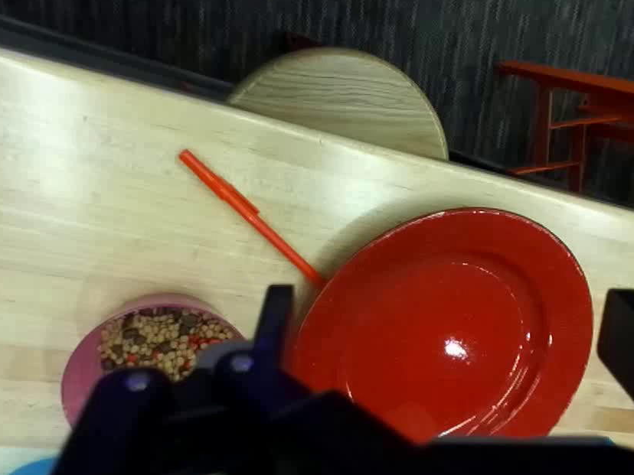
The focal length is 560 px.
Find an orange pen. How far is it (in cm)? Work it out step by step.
Pixel: (251, 215)
Endpoints: (181, 150), (324, 284)
Apparent span = √((324 - 181)² + (284 - 150)²) = 196 px
True span ≈ 13.6 cm
Distance from the camera = focal length × true span / apparent span = 560 × 13.6 / 196 = 38.9 cm
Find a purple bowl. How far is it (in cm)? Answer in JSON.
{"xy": [83, 369], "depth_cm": 36.2}
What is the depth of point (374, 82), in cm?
72.9
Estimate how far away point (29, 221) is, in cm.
34.6
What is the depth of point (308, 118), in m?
0.709
